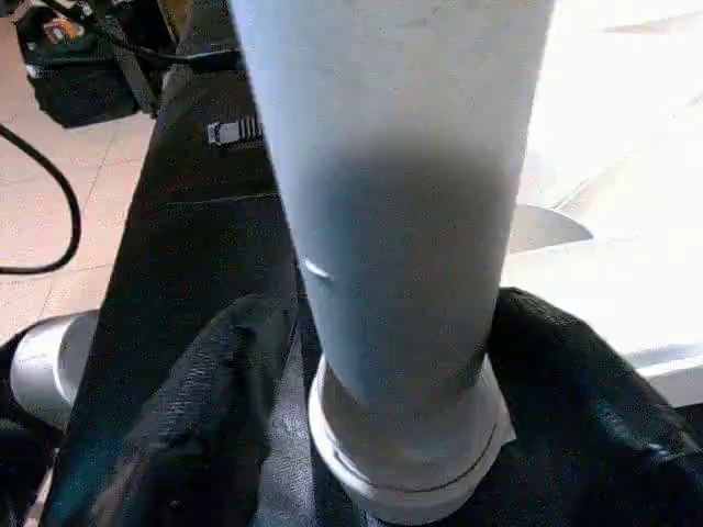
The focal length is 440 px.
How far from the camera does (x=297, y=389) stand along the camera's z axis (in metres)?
0.191

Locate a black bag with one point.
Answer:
(67,67)

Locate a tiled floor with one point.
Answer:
[76,165]
